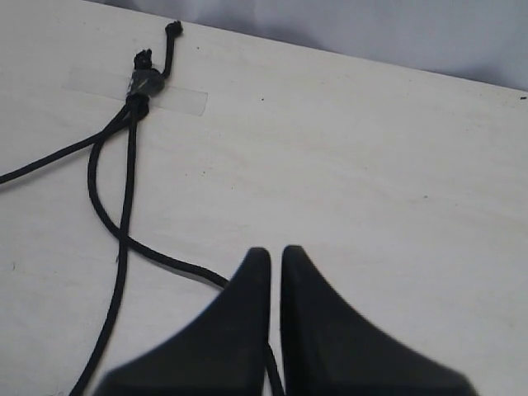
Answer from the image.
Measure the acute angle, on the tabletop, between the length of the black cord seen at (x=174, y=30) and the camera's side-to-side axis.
Around 87 degrees.
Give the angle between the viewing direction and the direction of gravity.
Around 30 degrees.
